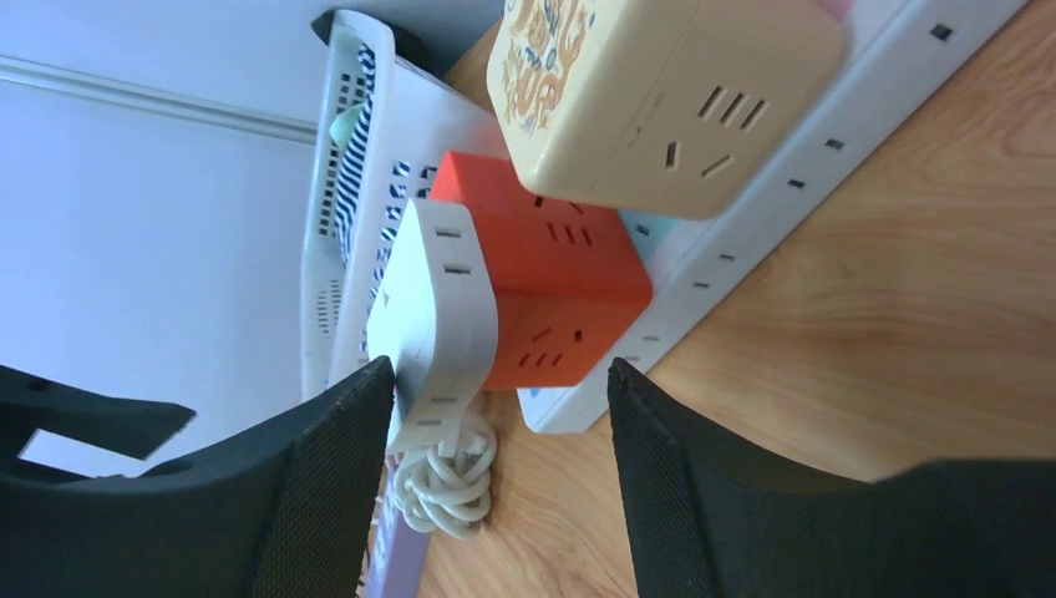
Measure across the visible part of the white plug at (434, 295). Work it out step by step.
True size ≈ 6.9 cm
Opposite edges: (425, 445), (440, 202)
Size in pixels = √((440 − 425)² + (445 − 202)²) = 243 px
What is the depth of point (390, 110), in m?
0.216
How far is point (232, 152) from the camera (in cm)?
83.2
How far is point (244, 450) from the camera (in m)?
0.082
